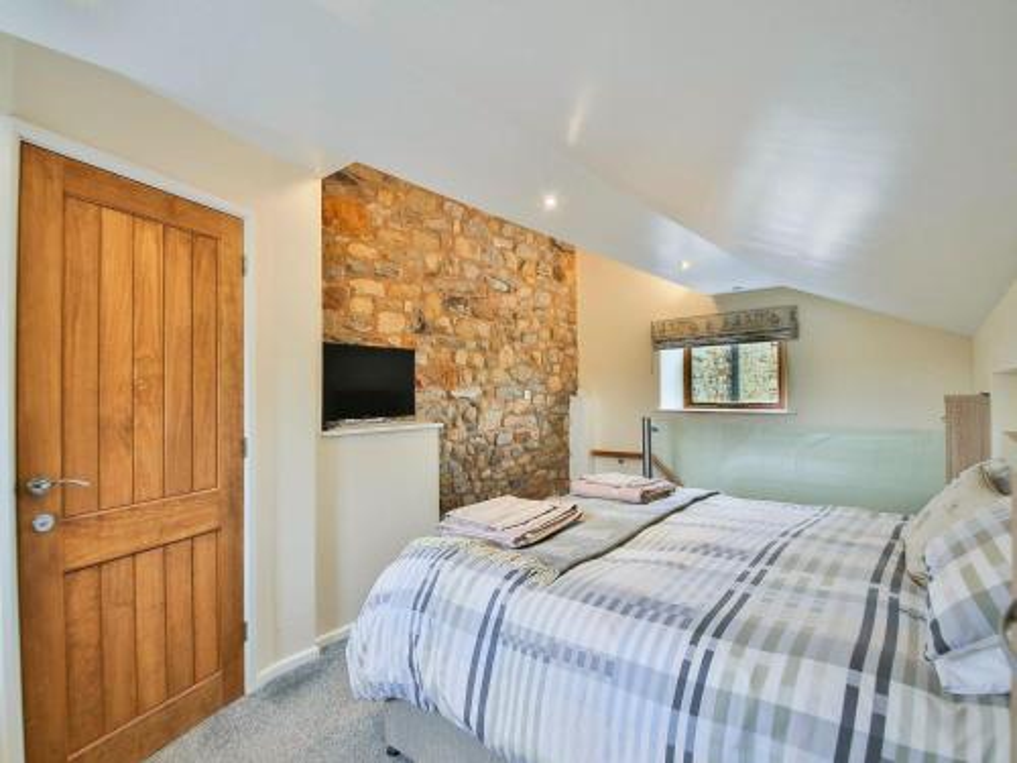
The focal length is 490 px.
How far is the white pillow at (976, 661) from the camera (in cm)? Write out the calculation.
Endpoints: (933, 665), (1011, 665)
Physical size ≈ 15.4 cm
Apparent size = 1011 - 933 = 78 px
Distance = focal length · physical size / apparent size = 490 · 15.4 / 78 = 96.7 cm
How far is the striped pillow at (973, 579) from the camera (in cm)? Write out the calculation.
Endpoints: (1007, 501), (933, 657)
Physical size ≈ 39.5 cm
Apparent size = √((1007 - 933)² + (657 - 501)²) = 173 px
Distance = focal length · physical size / apparent size = 490 · 39.5 / 173 = 111.9 cm
